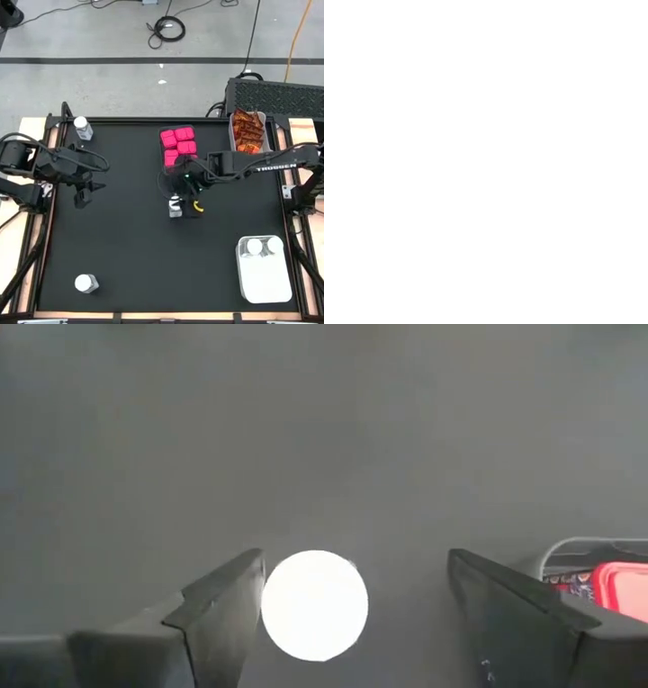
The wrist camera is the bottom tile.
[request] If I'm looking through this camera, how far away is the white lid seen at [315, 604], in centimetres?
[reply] ~13.4 cm
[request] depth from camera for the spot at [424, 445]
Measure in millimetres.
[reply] ~274 mm
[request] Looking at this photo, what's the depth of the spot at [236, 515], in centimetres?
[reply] ~25.8 cm
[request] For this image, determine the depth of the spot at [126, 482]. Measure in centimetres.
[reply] ~26.4 cm
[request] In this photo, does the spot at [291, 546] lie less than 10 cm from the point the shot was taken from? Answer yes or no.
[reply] no
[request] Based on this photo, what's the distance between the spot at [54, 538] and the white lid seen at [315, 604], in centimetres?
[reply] ~23.8 cm
